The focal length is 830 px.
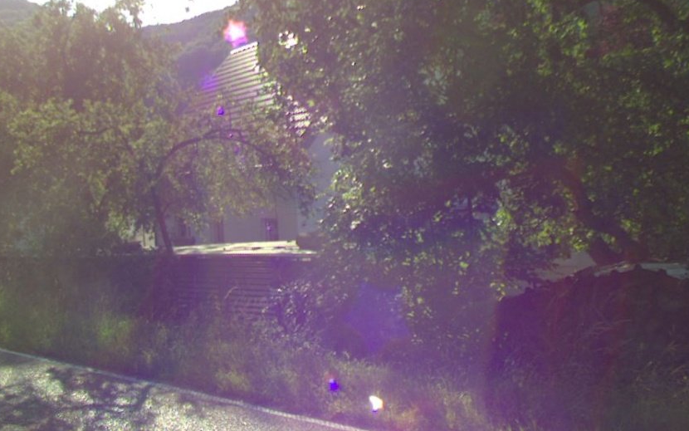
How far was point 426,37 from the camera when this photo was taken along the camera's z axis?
6928 millimetres

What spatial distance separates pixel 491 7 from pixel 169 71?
15.7m

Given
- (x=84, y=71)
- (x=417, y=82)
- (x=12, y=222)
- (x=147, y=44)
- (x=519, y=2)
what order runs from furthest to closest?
(x=147, y=44)
(x=84, y=71)
(x=12, y=222)
(x=417, y=82)
(x=519, y=2)

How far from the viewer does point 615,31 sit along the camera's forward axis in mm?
7653

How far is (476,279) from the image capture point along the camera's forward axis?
25.5 ft

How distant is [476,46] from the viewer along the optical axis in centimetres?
705

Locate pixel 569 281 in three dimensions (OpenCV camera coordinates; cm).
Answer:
(203, 58, 789)

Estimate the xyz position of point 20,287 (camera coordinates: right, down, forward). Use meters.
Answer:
(-5.08, 1.11, 12.53)

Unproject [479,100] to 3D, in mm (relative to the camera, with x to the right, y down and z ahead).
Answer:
(1259, -1067, 8035)

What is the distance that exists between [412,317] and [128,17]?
15.9m

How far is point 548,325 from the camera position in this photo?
8.06 meters

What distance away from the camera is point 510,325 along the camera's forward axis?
827cm

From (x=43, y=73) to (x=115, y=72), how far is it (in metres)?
1.72

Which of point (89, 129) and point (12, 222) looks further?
point (12, 222)

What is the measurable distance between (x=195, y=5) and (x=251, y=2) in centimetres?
82

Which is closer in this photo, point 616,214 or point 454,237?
point 454,237

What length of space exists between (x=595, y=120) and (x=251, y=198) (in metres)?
13.7

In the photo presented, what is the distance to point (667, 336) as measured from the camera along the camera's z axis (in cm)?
759

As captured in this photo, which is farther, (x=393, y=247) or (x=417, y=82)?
(x=393, y=247)

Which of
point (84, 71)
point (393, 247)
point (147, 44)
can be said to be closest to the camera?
point (393, 247)

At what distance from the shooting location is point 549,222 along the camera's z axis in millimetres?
10017

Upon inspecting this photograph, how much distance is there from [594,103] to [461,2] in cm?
135

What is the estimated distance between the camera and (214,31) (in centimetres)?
971
